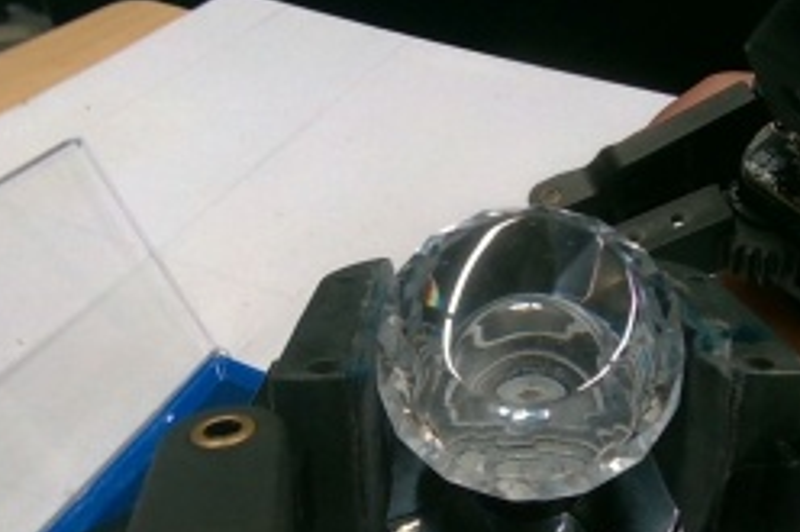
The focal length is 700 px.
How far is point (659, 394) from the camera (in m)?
0.09
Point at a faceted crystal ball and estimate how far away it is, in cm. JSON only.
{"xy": [517, 275], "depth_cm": 10.2}
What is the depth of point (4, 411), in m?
0.25
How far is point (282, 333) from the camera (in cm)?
28.4
